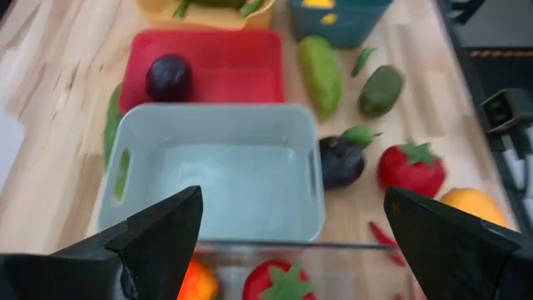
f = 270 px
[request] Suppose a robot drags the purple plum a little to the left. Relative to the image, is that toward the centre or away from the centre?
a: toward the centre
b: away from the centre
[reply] b: away from the centre
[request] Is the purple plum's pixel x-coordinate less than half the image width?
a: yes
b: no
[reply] a: yes
